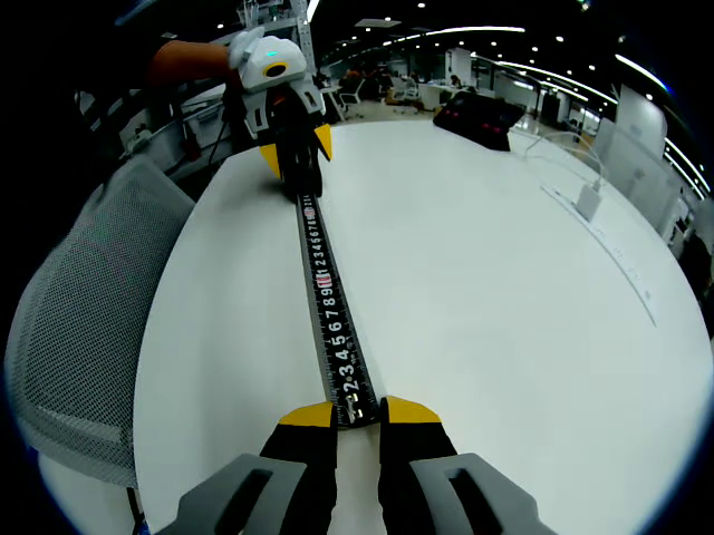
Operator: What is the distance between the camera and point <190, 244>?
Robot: 241 millimeters
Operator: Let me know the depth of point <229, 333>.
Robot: 161 millimeters
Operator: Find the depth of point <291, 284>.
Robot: 186 millimeters
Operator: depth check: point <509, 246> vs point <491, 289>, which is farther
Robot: point <509, 246>
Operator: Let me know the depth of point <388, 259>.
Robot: 197 millimeters
